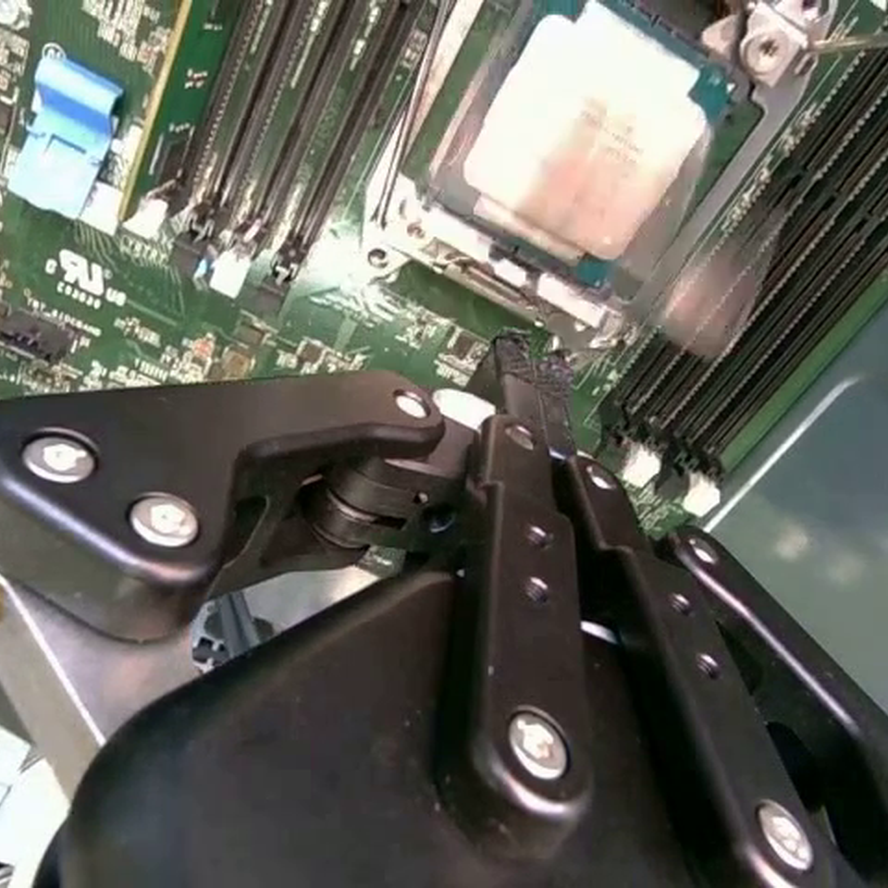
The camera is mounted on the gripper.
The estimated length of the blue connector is 3.2 cm.
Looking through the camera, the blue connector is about 16.5 cm away.
